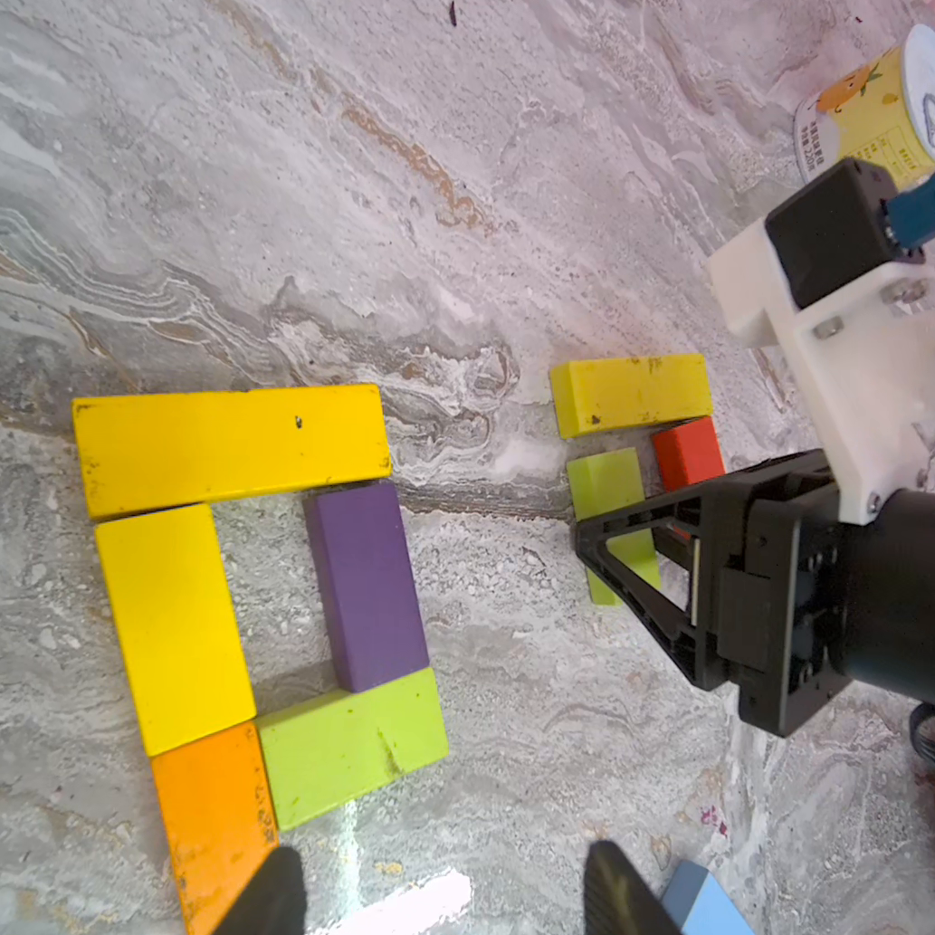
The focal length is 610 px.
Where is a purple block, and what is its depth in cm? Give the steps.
Pixel: (365, 578)
Opposite edges: (348, 490), (385, 682)
Apparent span = √((385 - 348)² + (682 - 490)²) = 196 px
True span ≈ 6.0 cm
Depth = focal length × true span / apparent span = 610 × 6.0 / 196 = 18.7 cm
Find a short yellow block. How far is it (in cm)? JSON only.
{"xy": [612, 394], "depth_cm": 26.4}
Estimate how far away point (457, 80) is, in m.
0.253
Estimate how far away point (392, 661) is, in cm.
20.1
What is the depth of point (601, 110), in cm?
29.6
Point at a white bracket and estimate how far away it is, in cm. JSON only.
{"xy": [860, 348], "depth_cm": 18.0}
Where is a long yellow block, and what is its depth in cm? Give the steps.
Pixel: (172, 447)
Opposite edges: (81, 461), (382, 415)
Apparent span = √((382 - 81)² + (461 - 415)²) = 304 px
True span ≈ 8.9 cm
Depth = focal length × true span / apparent span = 610 × 8.9 / 304 = 17.9 cm
